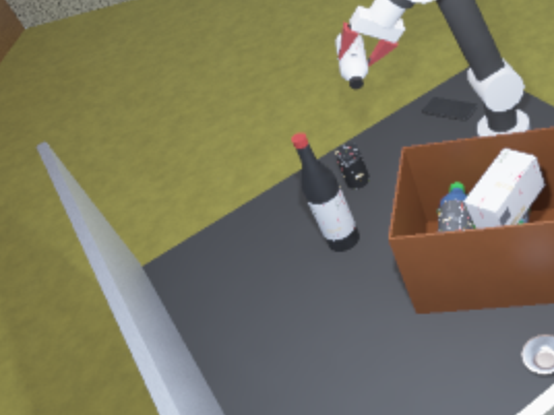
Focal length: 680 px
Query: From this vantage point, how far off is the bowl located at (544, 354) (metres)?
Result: ~1.14 m
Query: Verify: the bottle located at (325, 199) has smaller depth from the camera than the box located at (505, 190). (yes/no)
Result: No
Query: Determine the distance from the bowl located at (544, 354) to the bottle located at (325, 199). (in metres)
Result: ~0.55 m
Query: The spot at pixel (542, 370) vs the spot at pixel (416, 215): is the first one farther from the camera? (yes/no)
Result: No
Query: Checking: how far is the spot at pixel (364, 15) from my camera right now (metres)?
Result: ~1.33 m
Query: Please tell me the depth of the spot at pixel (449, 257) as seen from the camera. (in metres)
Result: ~1.18 m
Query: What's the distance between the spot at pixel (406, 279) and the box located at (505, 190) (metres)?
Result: ~0.25 m
